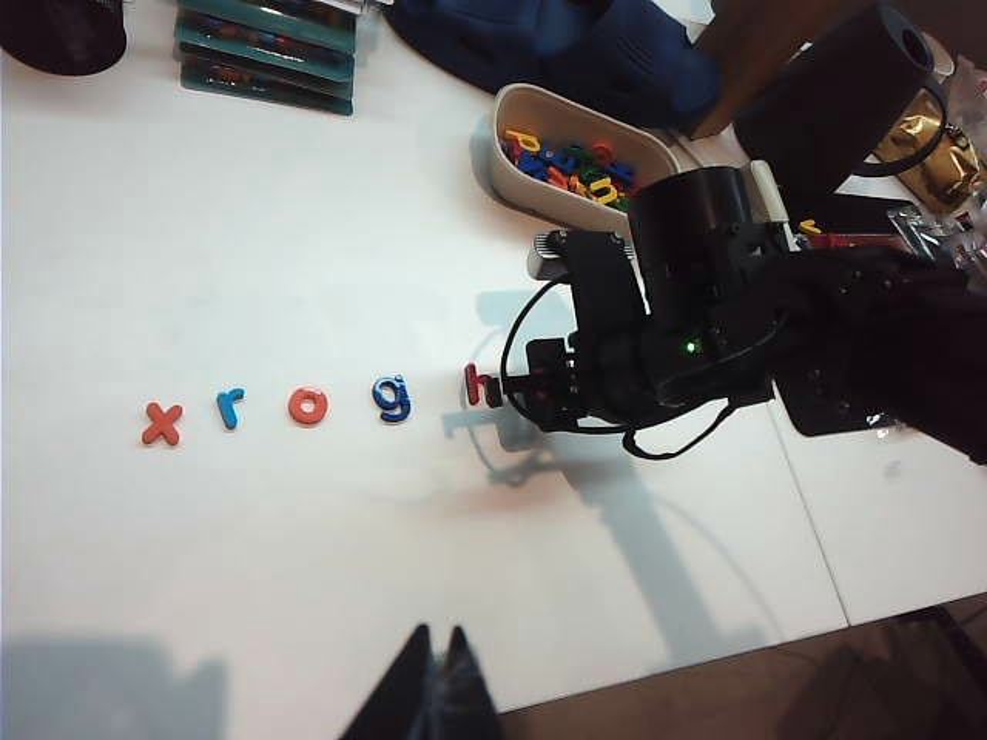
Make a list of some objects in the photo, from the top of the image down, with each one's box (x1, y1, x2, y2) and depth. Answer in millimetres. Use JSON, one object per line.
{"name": "black mug", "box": [734, 3, 947, 199], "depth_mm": 748}
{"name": "green plastic tray", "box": [174, 9, 353, 82], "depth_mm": 530}
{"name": "green plastic tray", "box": [180, 60, 353, 116], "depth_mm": 537}
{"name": "beige plastic container", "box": [489, 83, 680, 240], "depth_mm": 641}
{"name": "gold foil bag", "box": [874, 92, 984, 214], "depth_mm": 899}
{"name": "colorful plastic letter", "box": [504, 130, 541, 154], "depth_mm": 640}
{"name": "colorful plastic letter", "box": [591, 140, 614, 165], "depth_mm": 659}
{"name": "colorful plastic letter", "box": [517, 151, 547, 180], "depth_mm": 622}
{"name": "colorful plastic letter", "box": [603, 162, 635, 185], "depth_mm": 666}
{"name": "colorful plastic letter", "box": [589, 177, 620, 205], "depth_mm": 645}
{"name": "colorful plastic letter", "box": [372, 375, 412, 422], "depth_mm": 485}
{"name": "red letter o", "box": [288, 387, 328, 426], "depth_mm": 458}
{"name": "colorful plastic letter", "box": [216, 387, 245, 430], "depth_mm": 434}
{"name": "red letter x", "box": [142, 402, 182, 446], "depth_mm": 415}

